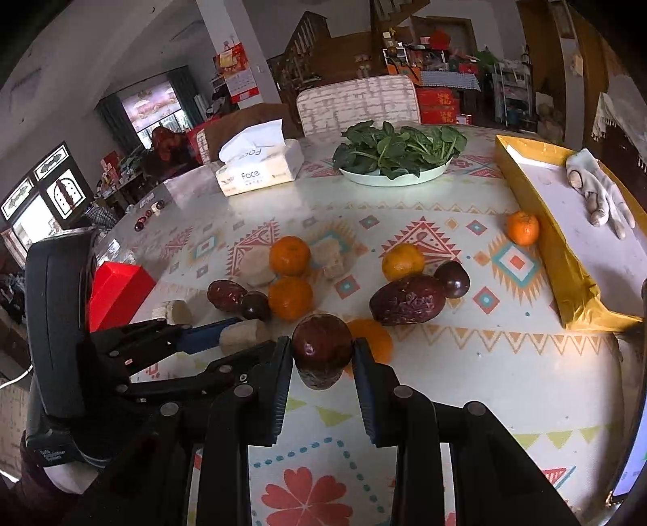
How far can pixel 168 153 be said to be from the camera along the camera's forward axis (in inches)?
108.90

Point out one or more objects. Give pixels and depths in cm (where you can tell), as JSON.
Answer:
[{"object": "red box", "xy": [117, 291]}, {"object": "white glove", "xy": [598, 194]}, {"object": "dark red jujube", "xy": [321, 350], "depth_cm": 10.3}, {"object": "yellow box", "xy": [565, 266]}, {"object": "orange", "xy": [522, 228], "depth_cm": 15.8}, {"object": "tissue pack", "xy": [259, 166], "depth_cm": 36.0}]

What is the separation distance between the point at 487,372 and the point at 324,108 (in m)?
0.862

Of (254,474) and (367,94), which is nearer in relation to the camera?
(254,474)

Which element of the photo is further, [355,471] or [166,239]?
[166,239]

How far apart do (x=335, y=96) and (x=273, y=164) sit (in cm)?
54.2

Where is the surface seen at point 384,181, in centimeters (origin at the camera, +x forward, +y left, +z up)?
(28.0, -8.0, 12.0)

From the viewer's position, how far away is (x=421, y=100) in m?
1.460

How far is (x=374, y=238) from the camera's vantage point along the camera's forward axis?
0.233 metres

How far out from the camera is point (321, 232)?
0.263 m

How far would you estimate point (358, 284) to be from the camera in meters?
0.201

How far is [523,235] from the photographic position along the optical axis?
15.9 cm

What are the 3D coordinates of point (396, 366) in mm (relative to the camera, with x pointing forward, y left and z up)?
(147, -49, -55)

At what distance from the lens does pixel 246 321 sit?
0.570ft

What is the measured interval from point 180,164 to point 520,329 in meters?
4.037

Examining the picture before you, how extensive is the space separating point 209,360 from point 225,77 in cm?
292.0

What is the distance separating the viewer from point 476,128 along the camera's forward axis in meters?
0.396

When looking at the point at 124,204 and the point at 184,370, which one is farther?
the point at 124,204
